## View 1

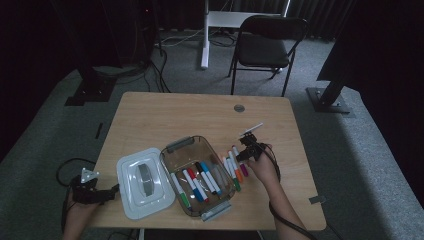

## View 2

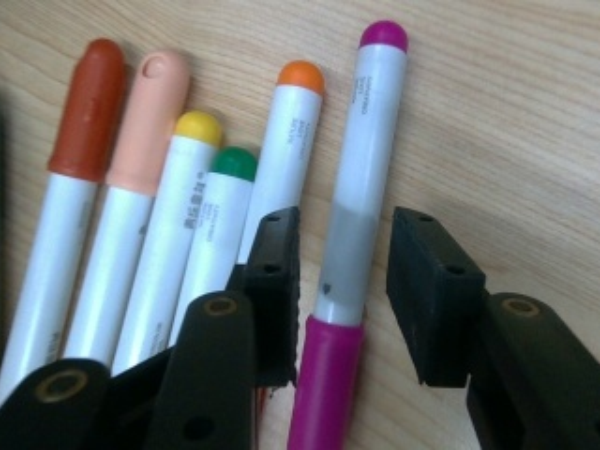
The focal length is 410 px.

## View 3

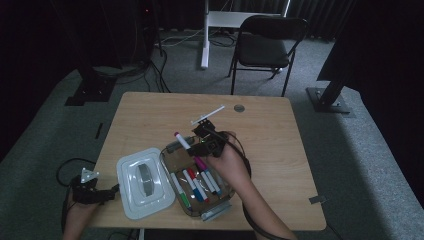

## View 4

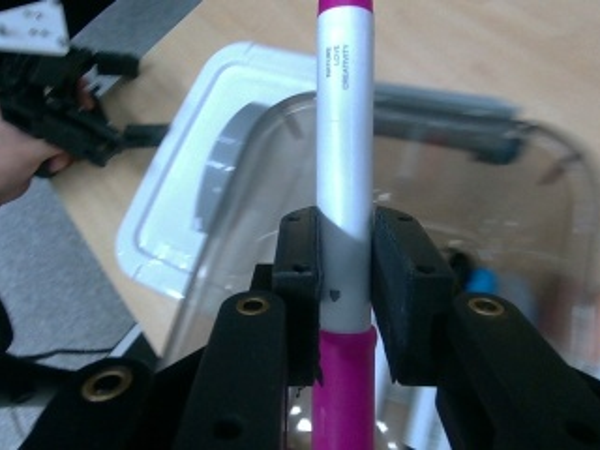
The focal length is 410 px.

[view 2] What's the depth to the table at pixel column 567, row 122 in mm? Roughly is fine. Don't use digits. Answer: One hundred twenty millimetres.
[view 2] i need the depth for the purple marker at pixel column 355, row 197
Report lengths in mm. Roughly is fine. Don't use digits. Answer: One hundred eighteen millimetres.
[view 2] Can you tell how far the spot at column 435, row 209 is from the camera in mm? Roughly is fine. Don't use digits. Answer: One hundred twenty-six millimetres.
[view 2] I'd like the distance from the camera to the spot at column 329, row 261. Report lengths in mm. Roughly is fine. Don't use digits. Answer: One hundred nineteen millimetres.
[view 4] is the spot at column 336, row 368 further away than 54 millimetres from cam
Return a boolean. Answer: True
